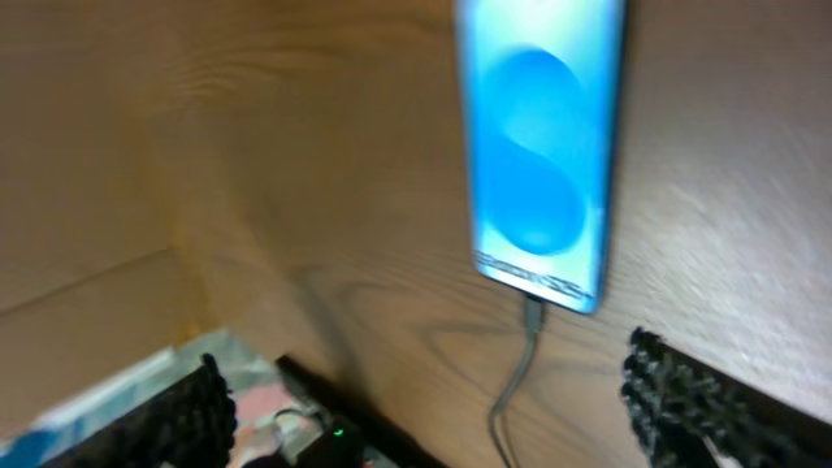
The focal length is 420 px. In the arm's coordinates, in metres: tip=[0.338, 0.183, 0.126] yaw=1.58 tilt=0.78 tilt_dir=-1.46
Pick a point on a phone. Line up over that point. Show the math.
Phone: pixel (538, 44)
Going straight down, the gripper lands at: (640, 203)
Offset right in the picture ≈ -0.051 m
Offset up in the picture ≈ 0.061 m
Picture right, in the arm's axes = (cos(yaw), sin(yaw)) = (cos(1.58), sin(1.58)) = (-0.009, 1.000)
Picture up, in the arm's axes = (-sin(yaw), cos(yaw)) = (-1.000, -0.009)
Move = offset right × picture right + offset up × picture up = -0.051 × (-0.009, 1.000) + 0.061 × (-1.000, -0.009) = (-0.061, -0.052) m
Target = tip + move = (0.338, 0.183) + (-0.061, -0.052) = (0.277, 0.131) m
Length of the move = √((-0.061)² + (-0.052)²) = 0.080 m
Lined up before the move (within 0.02 m)? 0.080 ≥ 0.02, so no
